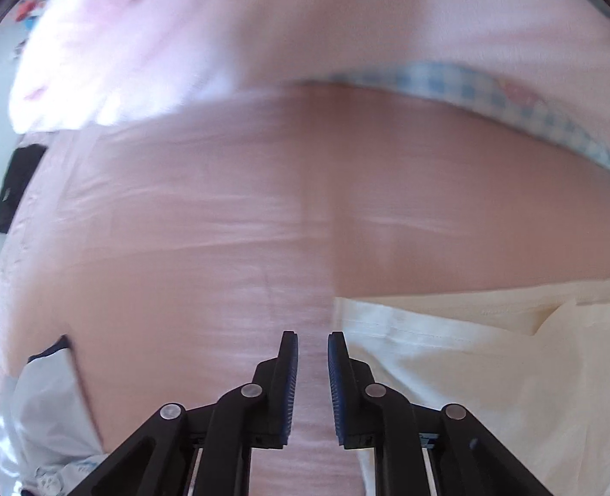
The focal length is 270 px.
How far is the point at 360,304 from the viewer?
0.177 meters

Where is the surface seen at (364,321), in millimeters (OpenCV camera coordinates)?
(40, 50, 173)

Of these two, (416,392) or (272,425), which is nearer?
(272,425)

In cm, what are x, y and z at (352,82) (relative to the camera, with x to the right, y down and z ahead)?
(5.9, -21.8, 29.6)

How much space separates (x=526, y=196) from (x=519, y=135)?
0.101m

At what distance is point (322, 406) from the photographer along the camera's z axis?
0.155m

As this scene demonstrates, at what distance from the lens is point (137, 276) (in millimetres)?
230

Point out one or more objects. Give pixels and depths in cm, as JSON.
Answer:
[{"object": "cream cotton garment", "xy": [508, 376], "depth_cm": 13.2}, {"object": "pink bedsheet", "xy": [211, 243], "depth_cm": 22.6}]

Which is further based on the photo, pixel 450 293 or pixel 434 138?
pixel 434 138

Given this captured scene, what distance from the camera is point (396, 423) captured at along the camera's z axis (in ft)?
0.185

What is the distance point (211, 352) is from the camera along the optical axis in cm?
18.5

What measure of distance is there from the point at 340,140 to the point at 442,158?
10.2 centimetres

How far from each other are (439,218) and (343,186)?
86 millimetres

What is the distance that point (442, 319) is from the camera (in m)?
0.160

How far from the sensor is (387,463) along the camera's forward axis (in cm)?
4.3

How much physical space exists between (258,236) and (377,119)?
17.7 centimetres

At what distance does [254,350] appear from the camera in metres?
0.180

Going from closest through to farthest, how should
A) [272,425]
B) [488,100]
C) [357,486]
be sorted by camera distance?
[272,425] → [357,486] → [488,100]
